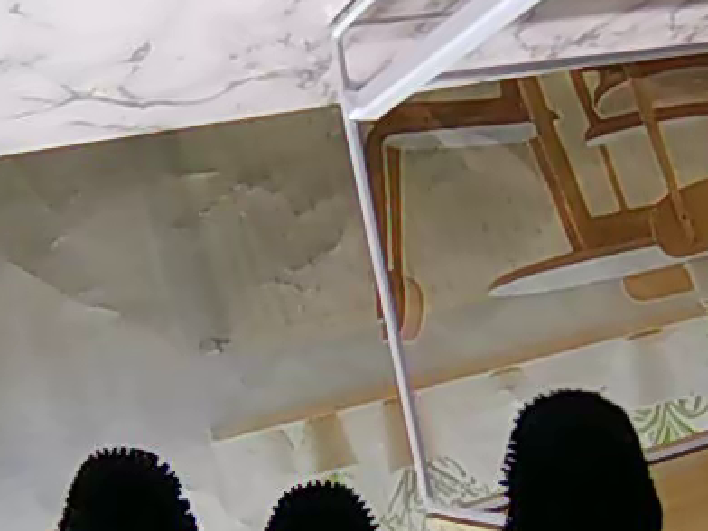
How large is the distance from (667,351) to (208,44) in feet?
1.737

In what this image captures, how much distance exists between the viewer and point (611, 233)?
2.564 feet

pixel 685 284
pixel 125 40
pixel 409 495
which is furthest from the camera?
pixel 685 284

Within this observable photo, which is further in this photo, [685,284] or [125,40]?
[685,284]

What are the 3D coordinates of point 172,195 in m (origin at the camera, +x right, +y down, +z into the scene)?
(-0.123, -0.045, 0.688)

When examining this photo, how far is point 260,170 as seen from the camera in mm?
712

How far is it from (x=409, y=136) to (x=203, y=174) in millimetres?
154

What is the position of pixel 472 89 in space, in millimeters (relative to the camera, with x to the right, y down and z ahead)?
(89, -129, 774)

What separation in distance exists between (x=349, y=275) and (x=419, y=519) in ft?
0.587

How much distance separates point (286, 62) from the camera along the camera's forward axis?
1.290ft

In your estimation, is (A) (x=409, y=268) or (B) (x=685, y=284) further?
(B) (x=685, y=284)

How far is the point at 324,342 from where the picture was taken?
688 millimetres

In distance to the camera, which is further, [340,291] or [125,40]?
[340,291]

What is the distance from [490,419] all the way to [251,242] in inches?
8.33

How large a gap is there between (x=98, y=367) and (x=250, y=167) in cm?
17.7

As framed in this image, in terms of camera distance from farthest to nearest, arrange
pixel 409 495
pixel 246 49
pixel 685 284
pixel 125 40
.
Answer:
pixel 685 284 > pixel 409 495 > pixel 246 49 > pixel 125 40

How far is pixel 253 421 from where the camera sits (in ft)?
2.159

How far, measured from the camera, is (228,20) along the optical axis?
1.106ft

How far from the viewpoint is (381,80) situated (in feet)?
1.151

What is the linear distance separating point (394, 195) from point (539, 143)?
0.132 meters

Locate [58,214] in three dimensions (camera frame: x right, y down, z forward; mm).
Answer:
(-194, -32, 661)

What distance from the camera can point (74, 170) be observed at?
67.4 centimetres

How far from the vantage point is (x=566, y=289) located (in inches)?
29.74
